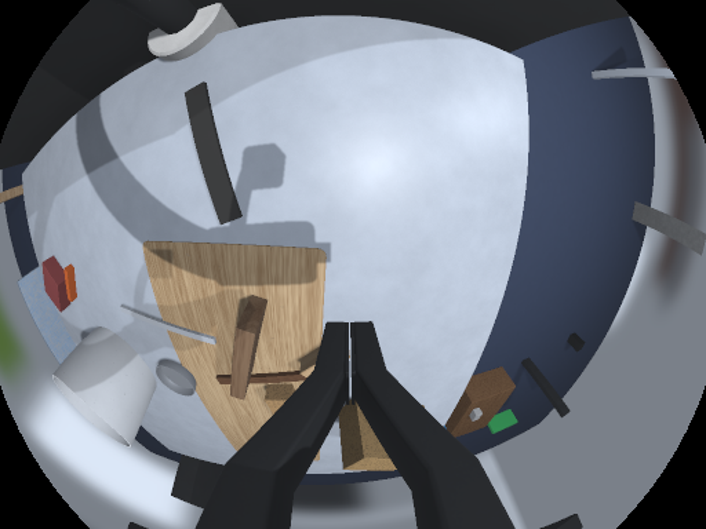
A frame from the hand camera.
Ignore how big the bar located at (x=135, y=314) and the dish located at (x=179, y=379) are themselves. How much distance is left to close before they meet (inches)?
2.9 in
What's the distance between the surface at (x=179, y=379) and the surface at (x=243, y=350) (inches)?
9.5 in
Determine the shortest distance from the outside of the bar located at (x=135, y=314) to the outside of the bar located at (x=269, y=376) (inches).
2.6 in
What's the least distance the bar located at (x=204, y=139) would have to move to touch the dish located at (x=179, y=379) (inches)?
10.0 in
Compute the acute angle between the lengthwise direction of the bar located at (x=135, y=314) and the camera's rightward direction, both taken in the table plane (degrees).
15°
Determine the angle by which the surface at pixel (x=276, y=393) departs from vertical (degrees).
2°
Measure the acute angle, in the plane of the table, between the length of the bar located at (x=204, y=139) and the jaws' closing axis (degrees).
77°
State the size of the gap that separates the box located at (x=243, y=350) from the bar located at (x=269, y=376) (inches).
0.6 in
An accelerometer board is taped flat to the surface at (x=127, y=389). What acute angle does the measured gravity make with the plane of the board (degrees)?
2°
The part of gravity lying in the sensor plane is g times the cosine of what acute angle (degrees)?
65°
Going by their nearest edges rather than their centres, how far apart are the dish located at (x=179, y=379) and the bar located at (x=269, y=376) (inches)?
2.0 in
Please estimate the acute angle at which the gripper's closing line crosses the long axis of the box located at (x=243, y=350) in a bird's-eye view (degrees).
67°
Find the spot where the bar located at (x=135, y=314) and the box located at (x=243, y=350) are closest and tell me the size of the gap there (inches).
1.5 in
